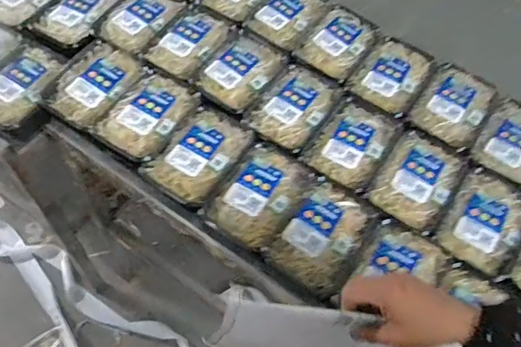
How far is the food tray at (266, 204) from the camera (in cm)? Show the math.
Opposite edges: (290, 157), (229, 238)
Physical span ≈ 16.1 cm
Span in the image = √((290 − 229)² + (238 − 157)²) = 101 px
Focal length ≈ 450 px
Distance from the camera = focal length × physical span ÷ span in the image = 450 × 16.1 ÷ 101 = 71.7 cm
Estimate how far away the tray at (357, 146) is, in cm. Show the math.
Opposite edges: (374, 111), (330, 179)
Physical span ≈ 14.1 cm
Span in the image = √((374 − 330)² + (179 − 111)²) = 81 px
Distance from the camera = focal length × physical span ÷ span in the image = 450 × 14.1 ÷ 81 = 78.3 cm
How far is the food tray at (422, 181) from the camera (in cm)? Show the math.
Opposite edges: (441, 145), (396, 219)
Physical span ≈ 14.6 cm
Span in the image = √((441 − 396)² + (219 − 145)²) = 87 px
Distance from the camera = focal length × physical span ÷ span in the image = 450 × 14.6 ÷ 87 = 75.5 cm
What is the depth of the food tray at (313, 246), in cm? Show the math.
Opposite edges: (353, 196), (294, 281)
Physical span ≈ 16.1 cm
Span in the image = √((353 − 294)² + (281 − 196)²) = 103 px
Distance from the camera = focal length × physical span ÷ span in the image = 450 × 16.1 ÷ 103 = 70.3 cm
